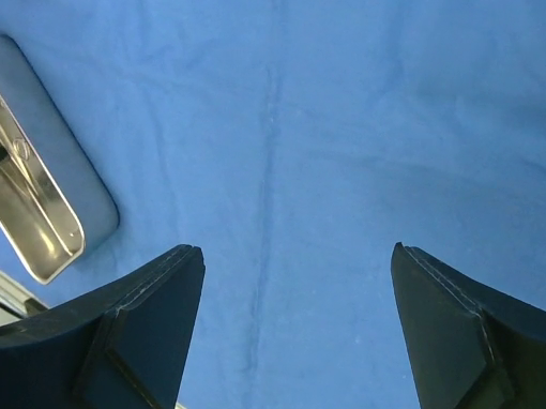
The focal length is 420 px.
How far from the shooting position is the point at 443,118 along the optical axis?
0.210 m

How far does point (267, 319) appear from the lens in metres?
0.347

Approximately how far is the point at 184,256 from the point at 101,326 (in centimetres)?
5.2

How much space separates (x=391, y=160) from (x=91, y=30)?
26.6 cm

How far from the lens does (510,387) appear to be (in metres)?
0.067

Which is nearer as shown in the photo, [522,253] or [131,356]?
[131,356]

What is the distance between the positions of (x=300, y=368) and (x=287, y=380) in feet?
0.081

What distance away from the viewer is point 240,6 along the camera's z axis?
25.6 centimetres

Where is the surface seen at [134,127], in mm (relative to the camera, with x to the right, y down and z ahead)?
(-115, -64, 357)

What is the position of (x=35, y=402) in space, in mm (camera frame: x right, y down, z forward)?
(-33, 27, 61)

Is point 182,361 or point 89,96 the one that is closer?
point 182,361

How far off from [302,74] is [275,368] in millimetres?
247

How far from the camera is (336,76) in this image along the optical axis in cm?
23.6

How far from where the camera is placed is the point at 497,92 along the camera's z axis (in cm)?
19.2

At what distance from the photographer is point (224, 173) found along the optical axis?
31.5 cm

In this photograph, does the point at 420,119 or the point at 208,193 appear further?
the point at 208,193

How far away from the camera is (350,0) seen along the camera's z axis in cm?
21.6

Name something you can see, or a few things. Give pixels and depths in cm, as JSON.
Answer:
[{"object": "cloth", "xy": [385, 100], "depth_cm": 22.4}, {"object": "tray", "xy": [33, 207], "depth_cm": 50.4}]
